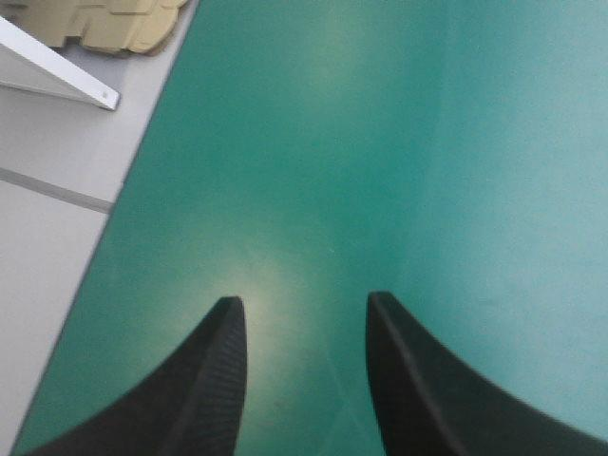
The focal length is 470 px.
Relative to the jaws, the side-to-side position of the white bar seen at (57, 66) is 14.6 centimeters to the left.
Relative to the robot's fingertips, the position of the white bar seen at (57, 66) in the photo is higher.
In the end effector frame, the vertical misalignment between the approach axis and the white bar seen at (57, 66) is 4.8 centimeters up.
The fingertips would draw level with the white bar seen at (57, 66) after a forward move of 19.7 centimeters.
